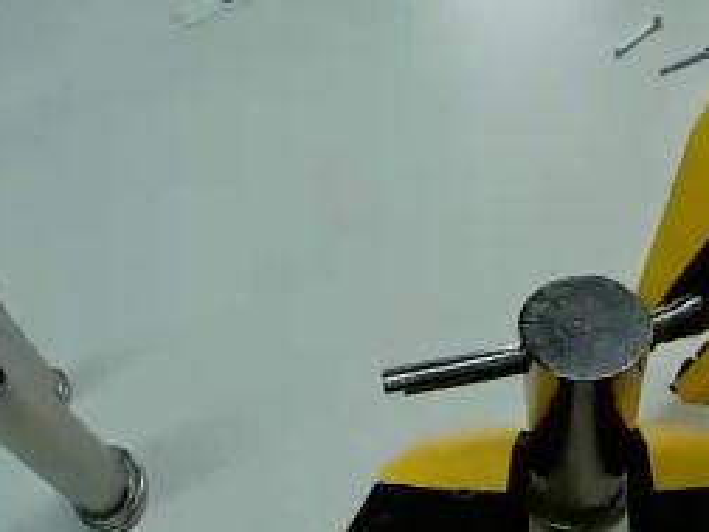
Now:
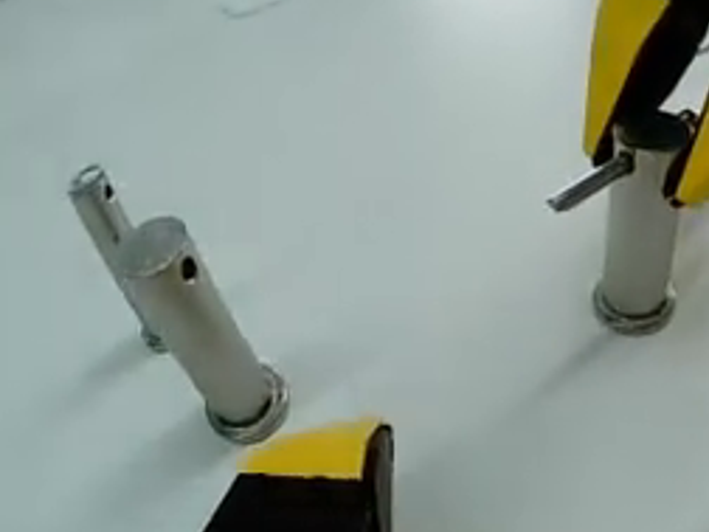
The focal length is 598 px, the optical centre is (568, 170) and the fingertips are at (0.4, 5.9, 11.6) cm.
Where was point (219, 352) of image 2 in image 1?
[58, 448]
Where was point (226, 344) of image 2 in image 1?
[63, 441]
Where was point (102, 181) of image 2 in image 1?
out of view
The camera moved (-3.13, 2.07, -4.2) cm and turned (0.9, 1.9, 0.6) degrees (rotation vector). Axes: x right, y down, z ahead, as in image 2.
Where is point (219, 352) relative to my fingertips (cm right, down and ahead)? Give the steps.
Same point in image 1: (58, 448)
Lens distortion: too large to triangulate
Depth by eye ≈ 12.0 cm
Right of the camera ≈ -8.3 cm
Down from the camera ≈ 4.3 cm
From the fingertips = (right, down, depth) − fingertips = (-8.3, 4.3, 12.0) − (0.4, 5.9, 11.6) = (-8.7, -1.6, 0.4) cm
Between the fingers? no
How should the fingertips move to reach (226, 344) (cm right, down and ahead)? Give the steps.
Same point in image 1: (63, 441)
Lens distortion: too large to triangulate
Depth by eye ≈ 12.2 cm
Right of the camera ≈ -8.2 cm
Down from the camera ≈ 4.2 cm
From the fingertips = (right, down, depth) − fingertips = (-8.2, 4.2, 12.2) − (0.4, 5.9, 11.6) = (-8.6, -1.7, 0.6) cm
Between the fingers? no
